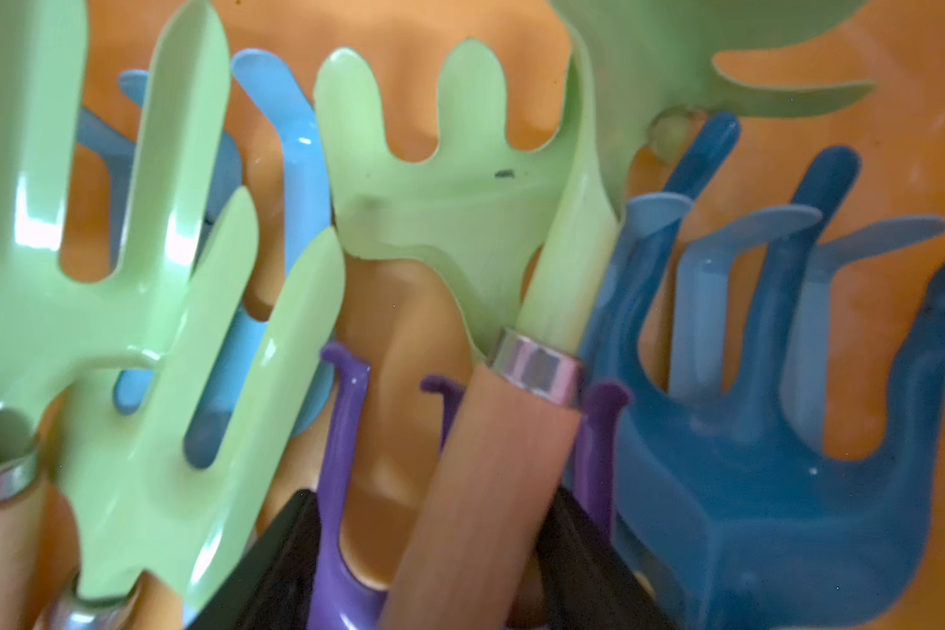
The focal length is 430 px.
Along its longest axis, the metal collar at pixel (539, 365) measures 0.015 m.
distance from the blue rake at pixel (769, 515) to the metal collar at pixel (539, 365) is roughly 0.072 m
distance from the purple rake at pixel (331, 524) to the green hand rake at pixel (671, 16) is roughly 0.131 m
